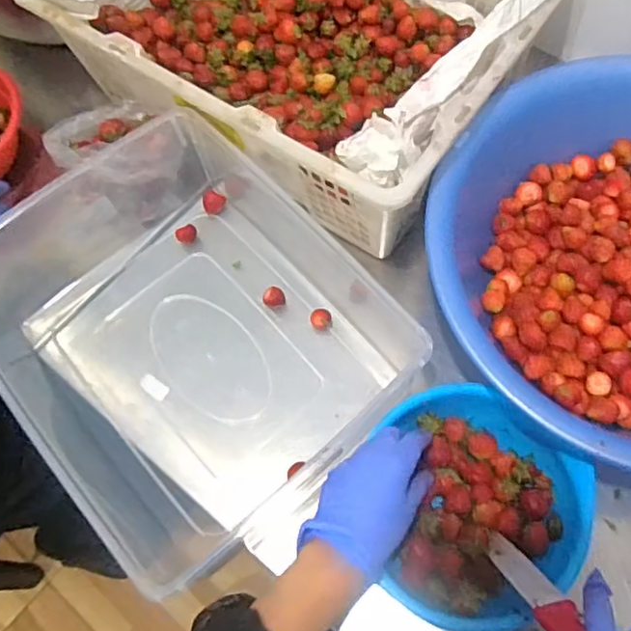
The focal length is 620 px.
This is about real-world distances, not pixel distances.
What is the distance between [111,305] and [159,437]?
153 millimetres

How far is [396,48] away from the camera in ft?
2.368

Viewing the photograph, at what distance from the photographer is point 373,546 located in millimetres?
420

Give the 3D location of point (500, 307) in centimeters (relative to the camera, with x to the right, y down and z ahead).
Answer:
(18.4, -0.9, 59.3)

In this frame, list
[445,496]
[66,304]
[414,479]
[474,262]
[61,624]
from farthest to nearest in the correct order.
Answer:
1. [61,624]
2. [66,304]
3. [474,262]
4. [445,496]
5. [414,479]

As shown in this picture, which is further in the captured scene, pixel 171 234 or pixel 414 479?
pixel 171 234

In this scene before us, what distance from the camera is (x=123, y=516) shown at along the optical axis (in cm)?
59.7

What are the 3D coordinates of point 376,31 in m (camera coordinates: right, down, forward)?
(0.076, -0.343, 0.724)

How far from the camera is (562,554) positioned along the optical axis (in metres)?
0.491

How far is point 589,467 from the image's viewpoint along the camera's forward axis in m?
0.489

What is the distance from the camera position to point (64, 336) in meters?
0.673

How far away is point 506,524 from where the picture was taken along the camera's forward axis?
51.0 centimetres

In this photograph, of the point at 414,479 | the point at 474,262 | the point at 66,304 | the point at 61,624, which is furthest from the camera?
the point at 61,624

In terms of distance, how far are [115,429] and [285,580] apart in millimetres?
288

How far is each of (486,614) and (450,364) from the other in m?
0.228

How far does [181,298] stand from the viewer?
2.176 feet

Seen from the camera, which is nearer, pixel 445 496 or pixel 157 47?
pixel 445 496

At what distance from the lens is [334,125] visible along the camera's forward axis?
0.630 metres

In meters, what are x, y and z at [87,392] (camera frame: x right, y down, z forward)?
(-0.224, 0.075, 0.648)

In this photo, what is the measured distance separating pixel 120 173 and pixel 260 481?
358 mm

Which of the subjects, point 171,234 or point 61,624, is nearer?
point 171,234

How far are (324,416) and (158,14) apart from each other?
51.8cm

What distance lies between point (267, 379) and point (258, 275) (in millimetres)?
115
